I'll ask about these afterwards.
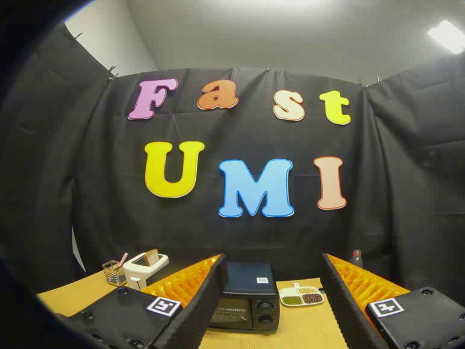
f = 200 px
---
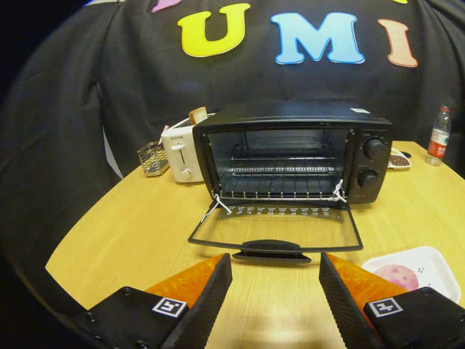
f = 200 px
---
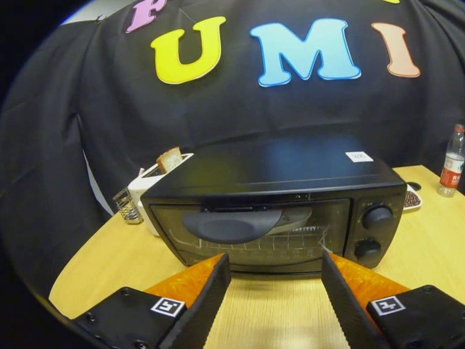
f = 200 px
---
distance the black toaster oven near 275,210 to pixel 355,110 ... 60.3 centimetres.
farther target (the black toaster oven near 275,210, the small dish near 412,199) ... The small dish.
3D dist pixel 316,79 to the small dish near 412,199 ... 52.5 centimetres.
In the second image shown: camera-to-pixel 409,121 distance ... 55.8 centimetres.
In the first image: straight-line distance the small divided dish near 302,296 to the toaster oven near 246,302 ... 31.8 centimetres.
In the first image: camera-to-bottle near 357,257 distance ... 53.2 centimetres.
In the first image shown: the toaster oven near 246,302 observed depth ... 36.4 centimetres.
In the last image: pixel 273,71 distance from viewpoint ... 58.4 centimetres.
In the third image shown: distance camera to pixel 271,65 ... 57.6 centimetres.
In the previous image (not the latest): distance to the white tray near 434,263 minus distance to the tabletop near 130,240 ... -23.6 centimetres.
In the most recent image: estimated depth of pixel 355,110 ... 55.5 centimetres.
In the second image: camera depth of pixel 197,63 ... 68.4 centimetres.
